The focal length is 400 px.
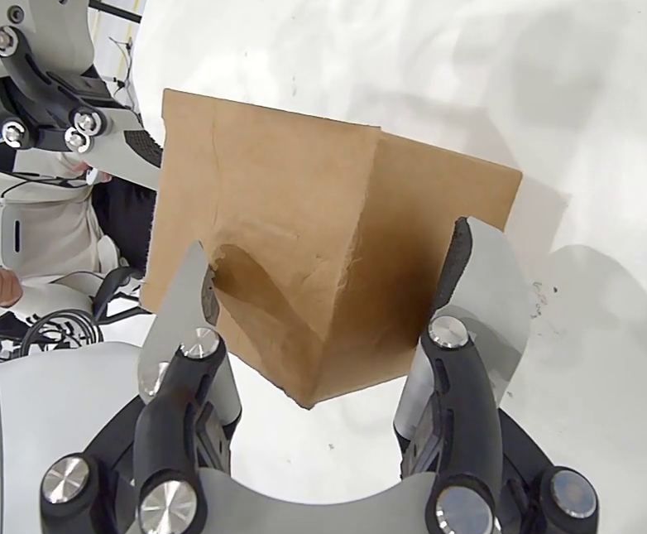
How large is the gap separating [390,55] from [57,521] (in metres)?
0.20

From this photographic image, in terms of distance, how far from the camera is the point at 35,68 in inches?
4.85

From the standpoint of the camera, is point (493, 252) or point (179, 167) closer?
point (493, 252)

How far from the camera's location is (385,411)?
198 millimetres

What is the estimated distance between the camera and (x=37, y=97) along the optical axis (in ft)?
0.41

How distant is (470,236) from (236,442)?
0.29 meters

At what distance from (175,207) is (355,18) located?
0.15 meters

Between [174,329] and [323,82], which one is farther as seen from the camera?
[323,82]

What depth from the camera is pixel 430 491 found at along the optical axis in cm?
6.2

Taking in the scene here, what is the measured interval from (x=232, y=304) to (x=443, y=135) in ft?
0.37

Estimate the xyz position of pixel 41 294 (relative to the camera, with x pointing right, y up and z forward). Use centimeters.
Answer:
(-58.2, -5.8, 81.1)

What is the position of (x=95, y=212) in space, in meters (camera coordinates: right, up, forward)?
(-0.536, 0.122, 0.909)

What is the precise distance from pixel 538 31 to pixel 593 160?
2.07 inches

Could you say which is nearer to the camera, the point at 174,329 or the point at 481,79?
the point at 174,329

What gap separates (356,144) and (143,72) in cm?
54.4

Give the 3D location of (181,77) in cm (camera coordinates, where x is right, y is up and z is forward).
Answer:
(-15.8, 20.1, 41.3)

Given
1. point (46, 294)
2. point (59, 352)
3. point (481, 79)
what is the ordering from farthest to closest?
1. point (46, 294)
2. point (59, 352)
3. point (481, 79)

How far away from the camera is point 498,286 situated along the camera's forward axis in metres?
0.08

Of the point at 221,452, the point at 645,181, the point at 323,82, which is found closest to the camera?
the point at 221,452

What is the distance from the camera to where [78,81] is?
0.461ft

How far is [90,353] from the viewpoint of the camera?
17.78 inches

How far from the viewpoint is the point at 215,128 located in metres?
0.12

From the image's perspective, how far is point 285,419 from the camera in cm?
26.7
